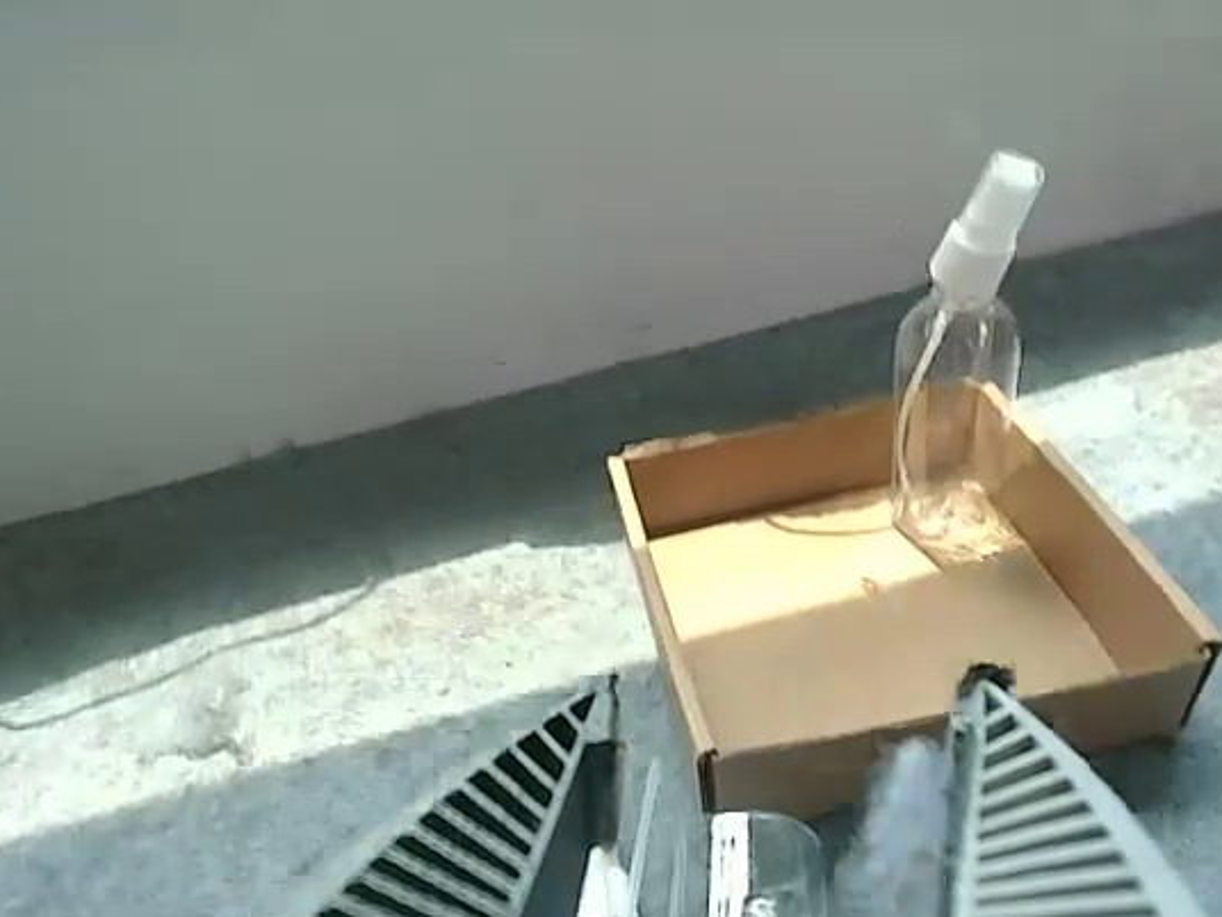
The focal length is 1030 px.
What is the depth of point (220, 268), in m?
0.432
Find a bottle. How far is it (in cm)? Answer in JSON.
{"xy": [958, 343], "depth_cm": 34.3}
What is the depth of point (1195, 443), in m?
0.413
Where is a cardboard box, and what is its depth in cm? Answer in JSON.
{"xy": [817, 639], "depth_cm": 35.8}
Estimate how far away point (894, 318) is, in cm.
51.4
